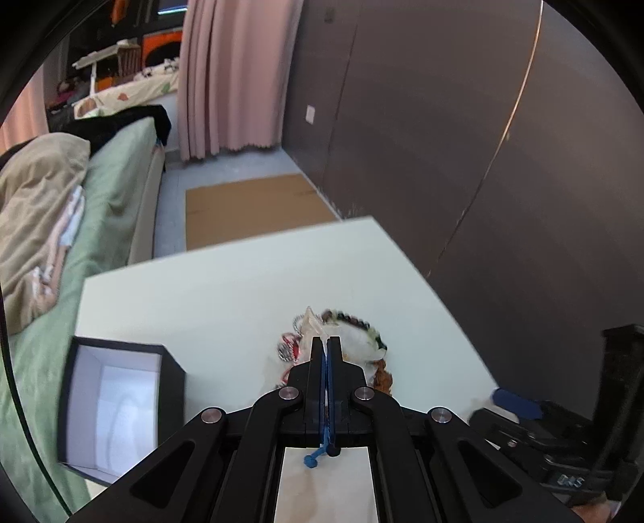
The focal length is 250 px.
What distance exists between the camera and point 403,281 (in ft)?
0.989

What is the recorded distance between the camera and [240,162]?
1.404 m

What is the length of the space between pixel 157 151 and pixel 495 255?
1440 millimetres

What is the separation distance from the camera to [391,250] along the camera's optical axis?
33.6 cm

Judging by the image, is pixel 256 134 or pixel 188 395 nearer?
pixel 188 395

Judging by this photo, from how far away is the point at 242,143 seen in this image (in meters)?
1.425

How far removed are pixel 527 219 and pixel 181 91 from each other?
1629 millimetres

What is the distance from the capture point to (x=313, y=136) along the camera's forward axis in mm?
1167

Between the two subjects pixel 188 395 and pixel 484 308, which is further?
pixel 484 308

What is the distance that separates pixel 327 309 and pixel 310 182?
1216 mm

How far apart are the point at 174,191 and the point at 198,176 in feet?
0.655

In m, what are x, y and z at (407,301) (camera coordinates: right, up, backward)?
(0.099, -0.025, -0.283)

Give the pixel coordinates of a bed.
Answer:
[81, 209]

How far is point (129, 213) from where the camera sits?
0.488 m

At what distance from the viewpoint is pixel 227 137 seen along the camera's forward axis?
1.334m

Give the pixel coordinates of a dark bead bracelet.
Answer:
[354,319]

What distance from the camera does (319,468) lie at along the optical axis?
15.8 centimetres

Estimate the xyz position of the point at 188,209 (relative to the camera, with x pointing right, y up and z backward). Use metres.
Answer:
(-0.655, 0.340, -1.035)

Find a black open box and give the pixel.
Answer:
(117, 402)

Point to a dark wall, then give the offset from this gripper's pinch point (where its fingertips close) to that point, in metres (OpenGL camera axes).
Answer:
(462, 141), offset (0.357, 0.391, -0.360)

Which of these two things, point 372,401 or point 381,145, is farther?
point 381,145
